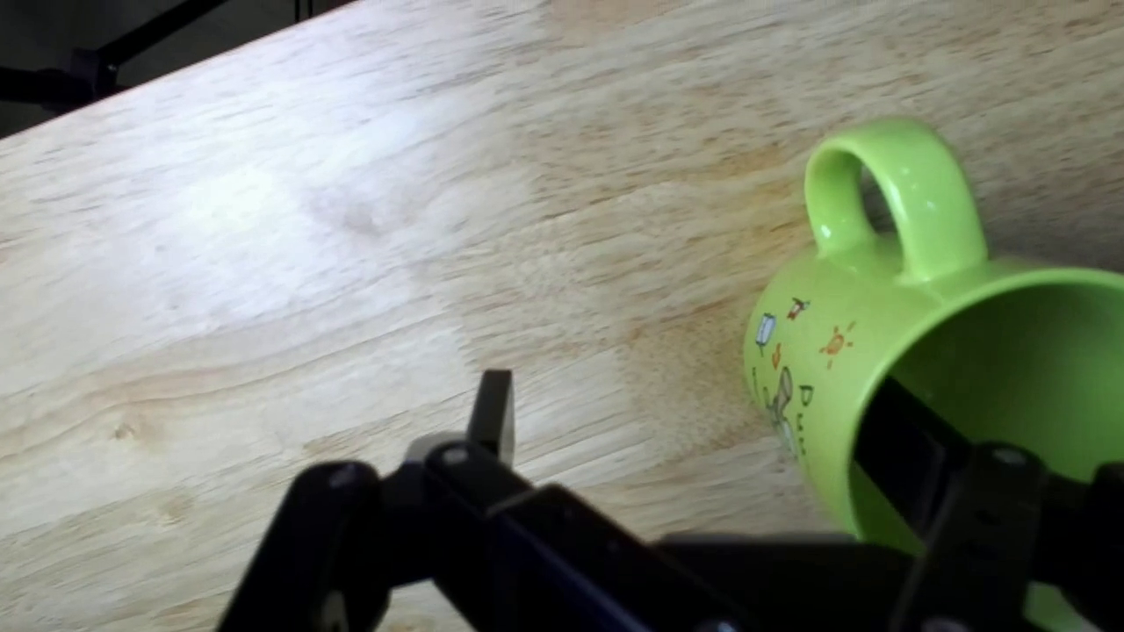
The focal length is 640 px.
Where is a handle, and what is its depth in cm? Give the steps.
Location: (891, 146)
Endpoints: (866, 124), (912, 280)
Size in the image = √((912 − 866)² + (280 − 124)²) = 163 px
Actual size ≈ 4.2 cm
Depth = focal length × actual size / size in the image = 640 × 4.2 / 163 = 16.5 cm
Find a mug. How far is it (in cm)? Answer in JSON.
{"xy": [993, 330], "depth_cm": 21.4}
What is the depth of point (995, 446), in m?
0.119
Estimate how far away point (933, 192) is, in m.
0.150
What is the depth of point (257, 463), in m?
0.253
